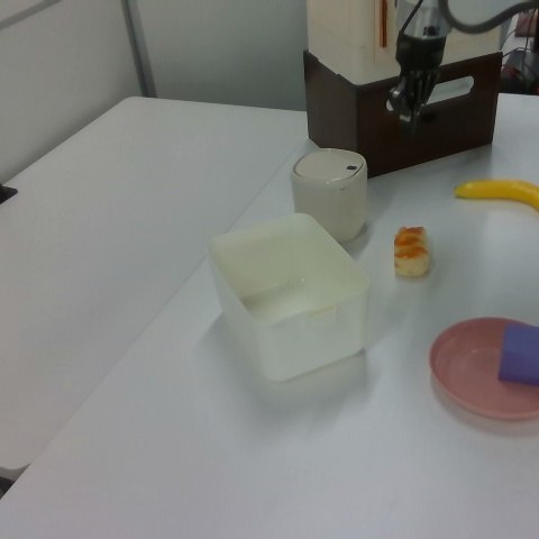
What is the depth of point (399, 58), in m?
1.09
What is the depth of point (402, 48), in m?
1.07
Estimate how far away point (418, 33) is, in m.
1.03
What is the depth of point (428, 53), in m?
1.06
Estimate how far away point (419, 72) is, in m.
1.10
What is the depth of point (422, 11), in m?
1.00
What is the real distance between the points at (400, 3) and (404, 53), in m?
0.07
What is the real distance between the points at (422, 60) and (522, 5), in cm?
21.3
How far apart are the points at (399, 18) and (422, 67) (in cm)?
8.3
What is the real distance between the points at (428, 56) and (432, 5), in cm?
8.2
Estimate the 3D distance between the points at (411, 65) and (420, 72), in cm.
3.5
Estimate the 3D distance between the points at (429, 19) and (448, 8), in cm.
10.9
